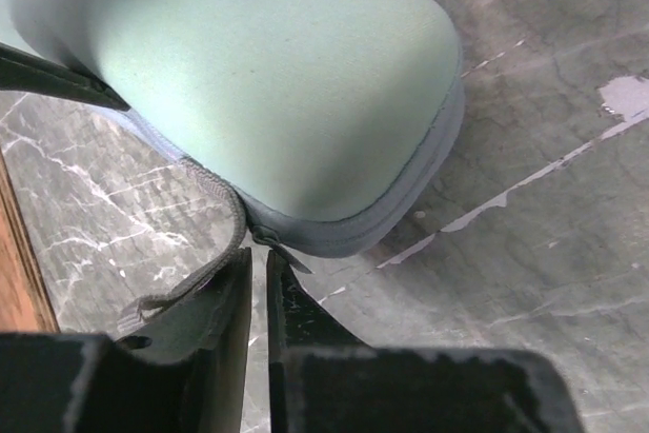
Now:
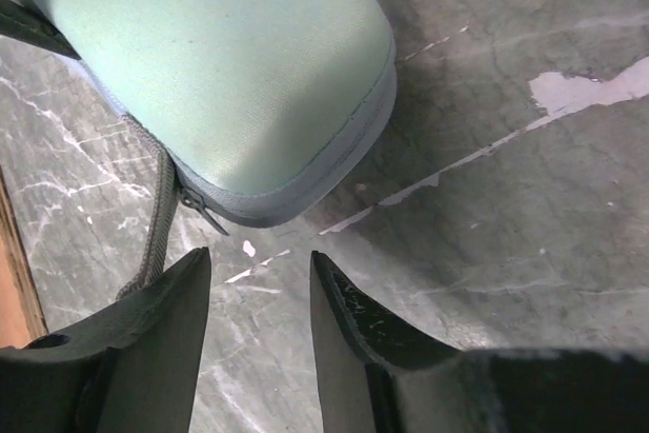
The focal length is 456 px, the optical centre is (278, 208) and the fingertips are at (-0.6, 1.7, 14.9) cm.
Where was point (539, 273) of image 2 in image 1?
[634, 290]
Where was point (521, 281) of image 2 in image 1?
[614, 300]
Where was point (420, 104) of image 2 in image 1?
[478, 123]
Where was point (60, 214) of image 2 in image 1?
[90, 269]
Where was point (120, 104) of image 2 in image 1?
[176, 148]
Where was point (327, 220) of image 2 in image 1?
[385, 252]
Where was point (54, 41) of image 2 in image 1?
[103, 96]
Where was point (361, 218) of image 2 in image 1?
[423, 247]
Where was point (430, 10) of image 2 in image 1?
[481, 27]
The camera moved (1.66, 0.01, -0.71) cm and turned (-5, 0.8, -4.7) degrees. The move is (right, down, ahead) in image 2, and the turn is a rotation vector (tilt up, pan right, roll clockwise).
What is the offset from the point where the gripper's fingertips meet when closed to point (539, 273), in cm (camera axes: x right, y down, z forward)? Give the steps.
Same point in image 1: (634, 290)
Lens distortion: small
Corrected for the turn = (634, 290) rotated by (5, -0.8, 4.7) degrees = (613, 277)
Disparity in x = 613 - 539 = 74 px
Pixels from centre = 613 - 278 = 335 px
Depth = (focal length * move right - pixels from centre * move ahead) / disparity = (456 * 1.66 - 335 * (-0.71)) / 74 = (756.96 - (-237.85)) / 74 = 994.81 / 74 = 13.4 cm
Right of the camera = (x - centre x) * depth / focal length = (539 - 278) * 13.4 / 456 = 7.7 cm
Down from the camera = (y - centre y) * depth / focal length = (273 - 208) * 13.4 / 456 = 1.9 cm
Offset = (right, down, depth) - fingertips = (7.7, 1.9, 13.4) - (-0.6, 1.7, 14.9) = (8.3, 0.2, -1.5) cm
Is that point where the fingertips would close? no
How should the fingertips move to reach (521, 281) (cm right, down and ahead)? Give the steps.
Same point in image 1: (614, 300)
Lens distortion: small
Corrected for the turn = (614, 300) rotated by (5, -0.8, 4.7) degrees = (592, 285)
Disparity in x = 592 - 521 = 71 px
Pixels from centre = 592 - 278 = 314 px
Depth = (focal length * move right - pixels from centre * move ahead) / disparity = (456 * 1.66 - 314 * (-0.71)) / 71 = (756.96 - (-222.94)) / 71 = 979.9 / 71 = 13.8 cm
Right of the camera = (x - centre x) * depth / focal length = (521 - 278) * 13.8 / 456 = 7.4 cm
Down from the camera = (y - centre y) * depth / focal length = (281 - 208) * 13.8 / 456 = 2.2 cm
Offset = (right, down, depth) - fingertips = (7.4, 2.2, 13.8) - (-0.6, 1.7, 14.9) = (8.0, 0.5, -1.1) cm
Is that point where the fingertips would close? no
